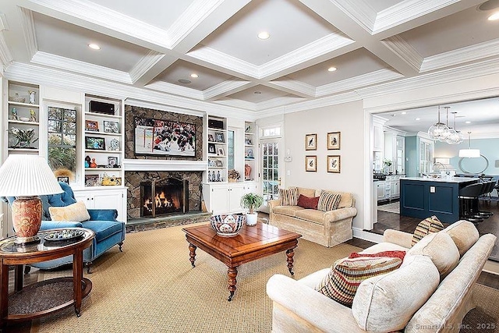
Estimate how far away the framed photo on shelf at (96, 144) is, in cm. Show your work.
Opposite edges: (85, 142), (105, 144)
Real size ≈ 38.4 cm
Apparent size = sqrt((105 - 85)^2 + (144 - 142)^2) = 20 px
Focal length ≈ 260 px
Distance = focal length * real size / apparent size = 260 * 38.4 / 20 = 499.2 cm
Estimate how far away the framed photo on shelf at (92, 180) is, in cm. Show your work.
Opposite edges: (84, 180), (99, 180)
Real size ≈ 28.7 cm
Apparent size = 99 - 84 = 15 px
Distance = focal length * real size / apparent size = 260 * 28.7 / 15 = 497.5 cm
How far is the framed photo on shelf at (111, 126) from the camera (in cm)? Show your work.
Opposite edges: (103, 126), (119, 126)
Real size ≈ 31.6 cm
Apparent size = 119 - 103 = 16 px
Distance = focal length * real size / apparent size = 260 * 31.6 / 16 = 513.5 cm
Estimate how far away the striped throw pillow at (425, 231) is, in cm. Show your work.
Opposite edges: (411, 243), (443, 225)
Real size ≈ 33.2 cm
Apparent size = sqrt((443 - 411)^2 + (243 - 225)^2) = 37 px
Distance = focal length * real size / apparent size = 260 * 33.2 / 37 = 233.3 cm
